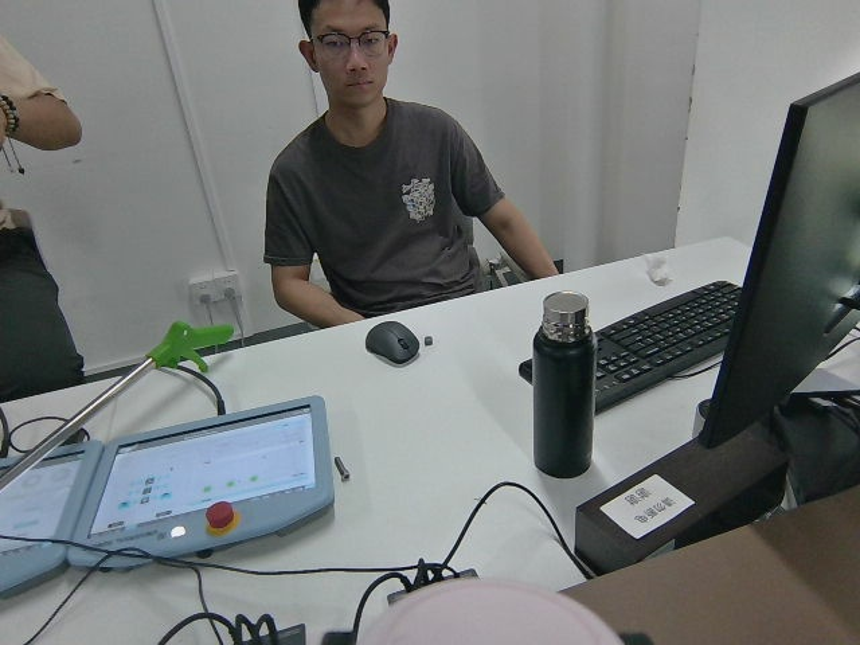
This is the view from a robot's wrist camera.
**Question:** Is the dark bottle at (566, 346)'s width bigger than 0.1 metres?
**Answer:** no

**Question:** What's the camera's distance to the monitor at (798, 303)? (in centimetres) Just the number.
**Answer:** 54.9

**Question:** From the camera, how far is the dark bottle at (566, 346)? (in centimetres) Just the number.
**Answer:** 66.3

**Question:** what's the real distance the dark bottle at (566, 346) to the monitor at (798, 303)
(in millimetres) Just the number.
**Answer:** 218

